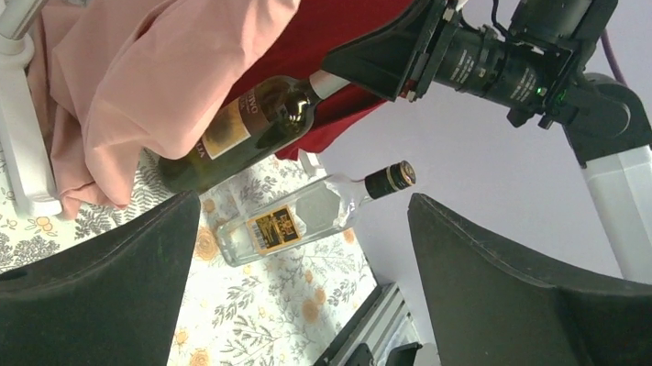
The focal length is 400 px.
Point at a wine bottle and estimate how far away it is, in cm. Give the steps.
Location: (310, 215)
Edge pixels: (306, 185), (327, 235)
Span in pixels = √((327 − 306)² + (235 − 185)²) = 54 px
Actual span ≈ 6.4 cm
Depth = focal length × actual span ÷ span in pixels = 400 × 6.4 ÷ 54 = 47.4 cm
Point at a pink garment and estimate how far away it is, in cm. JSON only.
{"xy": [150, 53], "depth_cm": 26.4}
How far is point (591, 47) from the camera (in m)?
0.326
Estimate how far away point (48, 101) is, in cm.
42.2
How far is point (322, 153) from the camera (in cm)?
91.7
